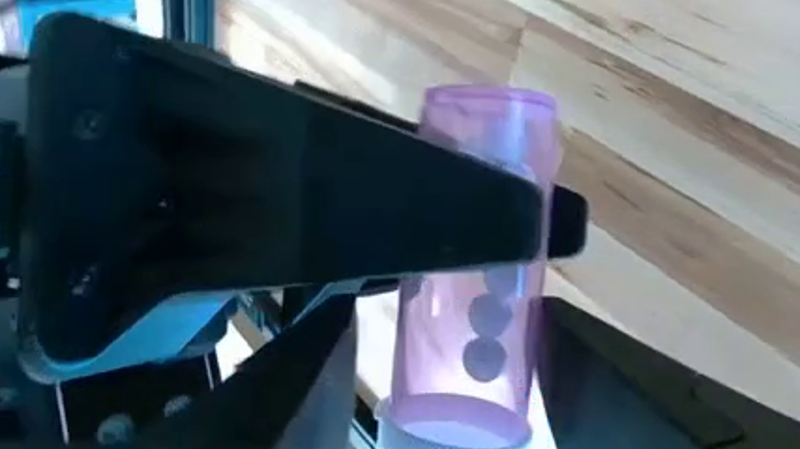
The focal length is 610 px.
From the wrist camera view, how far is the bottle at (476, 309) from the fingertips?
The gap is 0.7 centimetres.
